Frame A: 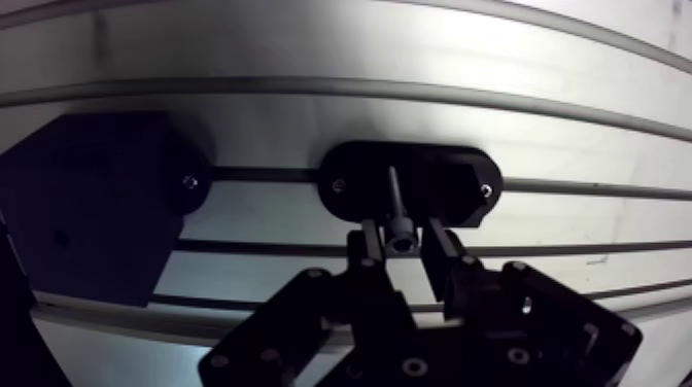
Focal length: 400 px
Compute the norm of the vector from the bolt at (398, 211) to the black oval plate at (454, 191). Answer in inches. 1.8
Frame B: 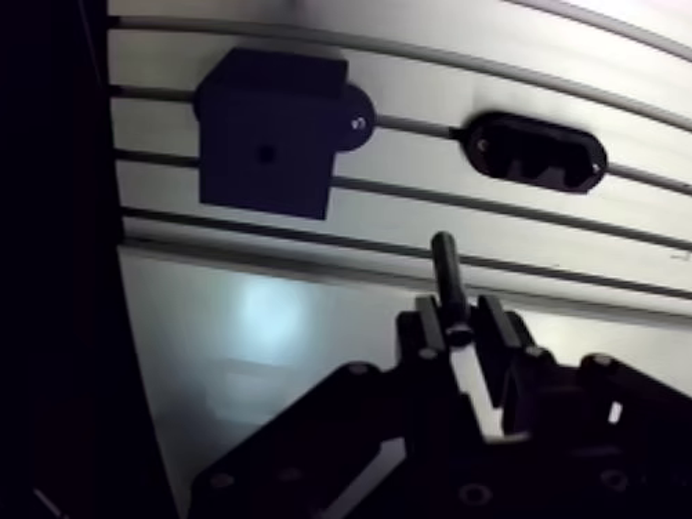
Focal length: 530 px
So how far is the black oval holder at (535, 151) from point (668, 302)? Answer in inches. 8.9
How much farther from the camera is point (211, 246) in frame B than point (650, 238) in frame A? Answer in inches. 6.2
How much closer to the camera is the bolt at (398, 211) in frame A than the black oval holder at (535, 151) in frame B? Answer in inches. 5.5
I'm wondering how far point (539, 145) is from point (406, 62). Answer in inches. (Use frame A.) 3.7
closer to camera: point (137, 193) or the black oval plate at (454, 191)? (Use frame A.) point (137, 193)
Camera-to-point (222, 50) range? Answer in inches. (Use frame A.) 7.1
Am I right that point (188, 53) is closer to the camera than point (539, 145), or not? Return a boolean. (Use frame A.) True
